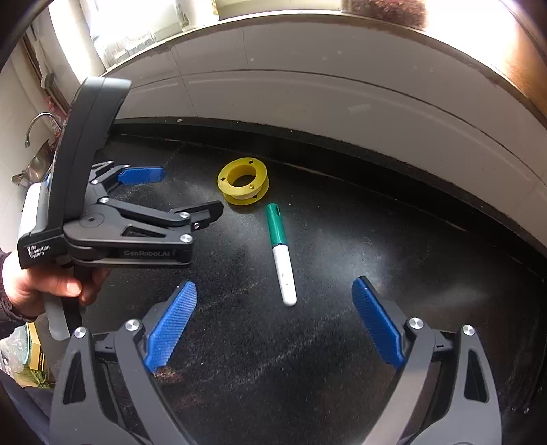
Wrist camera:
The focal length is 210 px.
(1) Verify: pixel (427, 85) has smaller depth from the camera than pixel (365, 199).
Solution: yes
(2) how much behind pixel (412, 335) is pixel (200, 314)
(Unit: centimeters)
Solution: 11.4 cm
(3) Taking pixel (145, 238) as the closer one, how much farther is pixel (221, 65), in centimeters?
Solution: 7.6 cm
(4) Estimate the camera's range to pixel (411, 328). (Unit: centimeters)
Solution: 6.6 cm
(5) need distance pixel (145, 238) to pixel (427, 85)
(Unit: centimeters)
Solution: 22.7 cm
